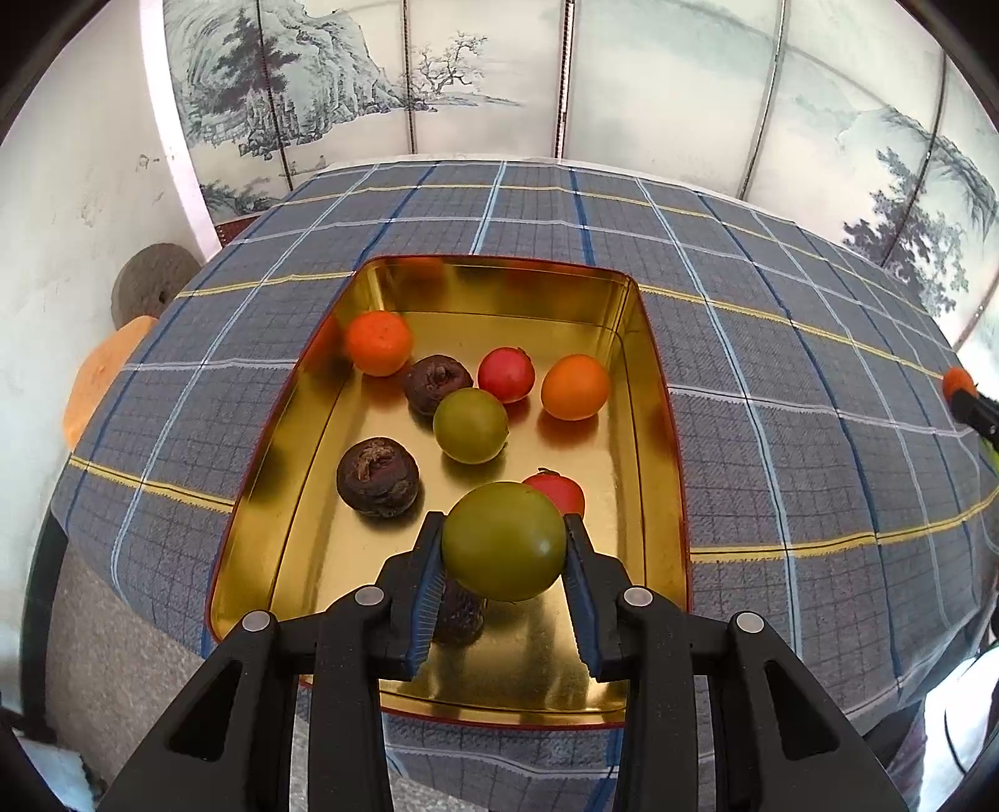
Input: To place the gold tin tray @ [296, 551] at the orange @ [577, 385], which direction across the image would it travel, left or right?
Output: Right.
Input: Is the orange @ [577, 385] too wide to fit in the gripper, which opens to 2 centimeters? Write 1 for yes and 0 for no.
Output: 1
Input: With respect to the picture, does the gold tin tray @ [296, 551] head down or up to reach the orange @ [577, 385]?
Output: Up.
